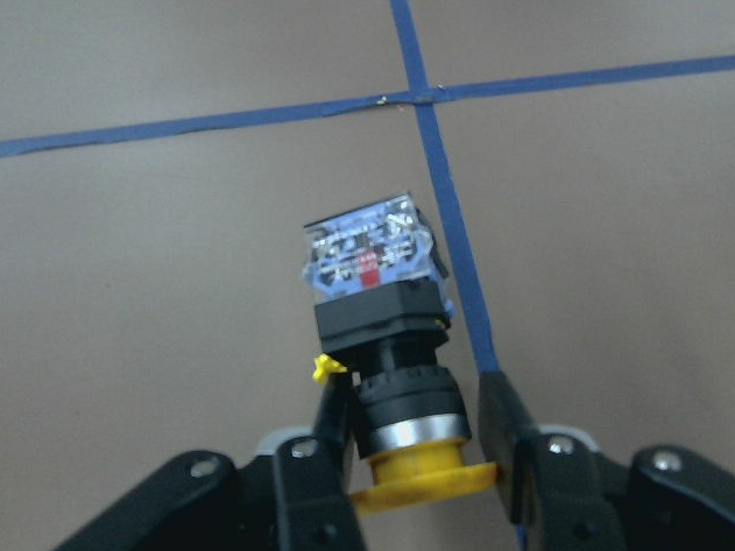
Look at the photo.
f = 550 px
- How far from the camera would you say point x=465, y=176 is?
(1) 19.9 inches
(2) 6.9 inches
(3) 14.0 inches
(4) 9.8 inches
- 4
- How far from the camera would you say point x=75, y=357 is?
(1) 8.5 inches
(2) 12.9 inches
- 1
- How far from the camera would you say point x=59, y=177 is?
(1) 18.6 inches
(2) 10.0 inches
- 2
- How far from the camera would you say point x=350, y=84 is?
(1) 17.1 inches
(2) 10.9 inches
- 2
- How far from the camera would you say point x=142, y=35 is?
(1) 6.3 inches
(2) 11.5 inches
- 2
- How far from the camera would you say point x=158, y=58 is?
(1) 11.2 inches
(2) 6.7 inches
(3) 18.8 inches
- 1
